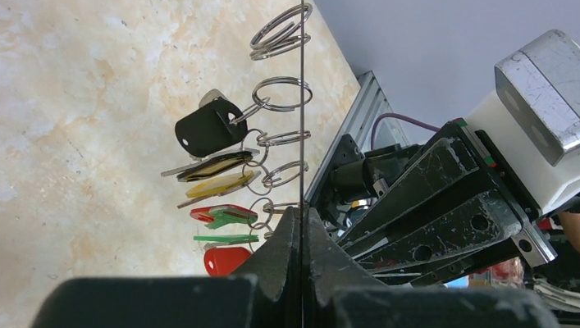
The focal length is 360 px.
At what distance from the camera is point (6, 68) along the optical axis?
0.28 m

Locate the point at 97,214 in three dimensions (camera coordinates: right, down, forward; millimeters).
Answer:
(-163, 43, 303)

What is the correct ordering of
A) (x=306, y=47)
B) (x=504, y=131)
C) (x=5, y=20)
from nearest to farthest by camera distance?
(x=504, y=131) → (x=5, y=20) → (x=306, y=47)

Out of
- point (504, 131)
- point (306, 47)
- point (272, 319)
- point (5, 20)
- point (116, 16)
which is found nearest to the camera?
point (272, 319)

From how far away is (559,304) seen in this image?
3.55m

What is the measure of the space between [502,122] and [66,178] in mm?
311

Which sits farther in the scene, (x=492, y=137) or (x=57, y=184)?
(x=57, y=184)

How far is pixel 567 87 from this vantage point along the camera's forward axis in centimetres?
11.8

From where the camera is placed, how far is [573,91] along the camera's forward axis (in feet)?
0.38

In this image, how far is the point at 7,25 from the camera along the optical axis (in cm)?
28.2

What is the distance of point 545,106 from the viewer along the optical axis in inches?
4.73

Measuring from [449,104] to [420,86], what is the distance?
0.241 feet

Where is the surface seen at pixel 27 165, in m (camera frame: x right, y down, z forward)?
(-0.199, 0.001, 0.273)

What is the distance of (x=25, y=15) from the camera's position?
0.29 meters

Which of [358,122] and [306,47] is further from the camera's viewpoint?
[358,122]

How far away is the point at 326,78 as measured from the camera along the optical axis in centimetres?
62.6

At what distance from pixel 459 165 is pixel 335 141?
44.5 cm

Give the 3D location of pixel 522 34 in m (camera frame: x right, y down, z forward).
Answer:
(0.402, -0.223, 0.595)

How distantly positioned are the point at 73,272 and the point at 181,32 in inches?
10.71

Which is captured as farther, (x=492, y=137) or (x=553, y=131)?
(x=492, y=137)

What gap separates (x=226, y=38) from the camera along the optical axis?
1.509 feet

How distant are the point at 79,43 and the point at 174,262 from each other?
219 mm

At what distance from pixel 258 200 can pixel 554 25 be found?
56.4 cm
